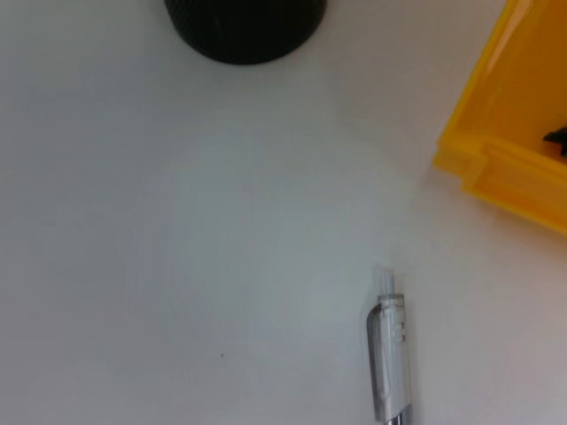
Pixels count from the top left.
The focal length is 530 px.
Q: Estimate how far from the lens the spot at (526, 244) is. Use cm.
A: ~23.2 cm
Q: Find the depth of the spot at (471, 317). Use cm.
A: ~22.4 cm
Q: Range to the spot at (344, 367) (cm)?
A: ~22.0 cm
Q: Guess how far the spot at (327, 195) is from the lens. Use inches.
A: ~9.5 in
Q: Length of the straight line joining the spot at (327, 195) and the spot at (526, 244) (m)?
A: ~0.088 m
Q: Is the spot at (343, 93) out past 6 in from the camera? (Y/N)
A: Y
